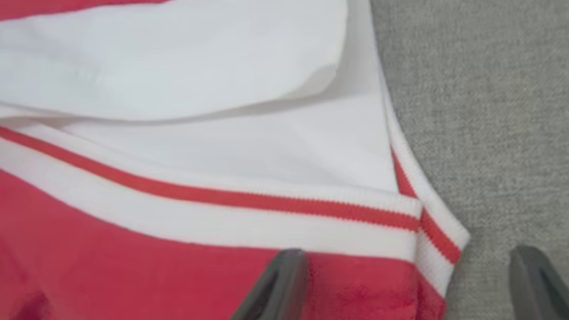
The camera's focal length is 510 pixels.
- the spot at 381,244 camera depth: 11.0 cm
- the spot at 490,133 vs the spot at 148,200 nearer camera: the spot at 490,133
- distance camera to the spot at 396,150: 12.3 cm
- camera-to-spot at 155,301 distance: 13.2 cm
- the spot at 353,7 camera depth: 14.3 cm
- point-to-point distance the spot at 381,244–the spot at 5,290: 10.9 cm
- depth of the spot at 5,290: 15.5 cm
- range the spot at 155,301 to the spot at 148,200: 2.6 cm
